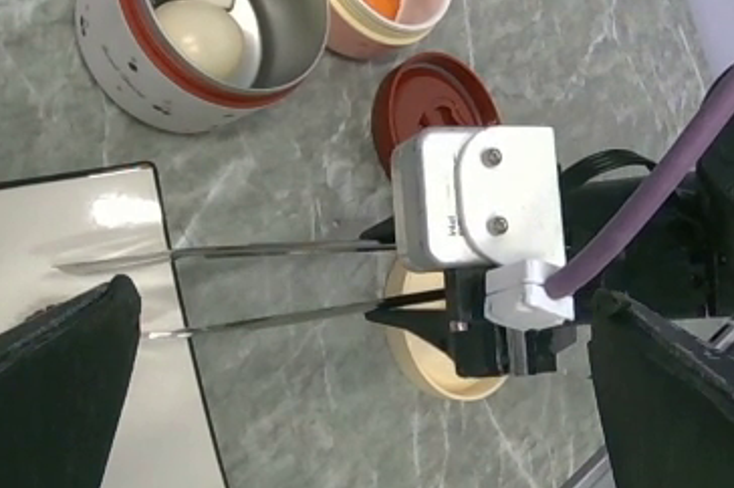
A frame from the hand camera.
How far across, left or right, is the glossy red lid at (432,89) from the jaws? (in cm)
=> 3.0 cm right
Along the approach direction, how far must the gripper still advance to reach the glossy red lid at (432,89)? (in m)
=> about 0.353 m
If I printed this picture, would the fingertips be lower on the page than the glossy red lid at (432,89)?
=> yes
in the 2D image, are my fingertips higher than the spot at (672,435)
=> yes
